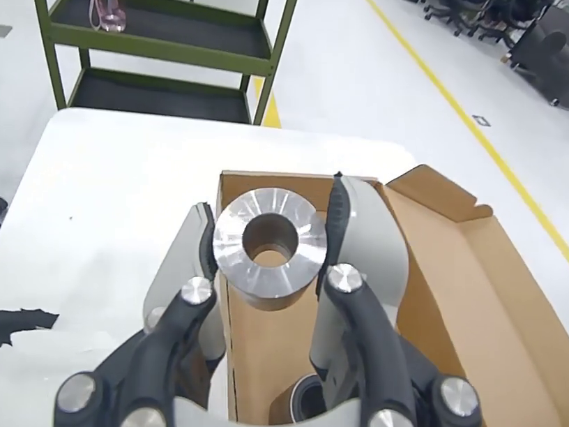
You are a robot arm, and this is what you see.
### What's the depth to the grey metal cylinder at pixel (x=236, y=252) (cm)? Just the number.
10.7

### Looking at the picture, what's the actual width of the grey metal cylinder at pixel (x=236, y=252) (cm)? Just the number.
3.8

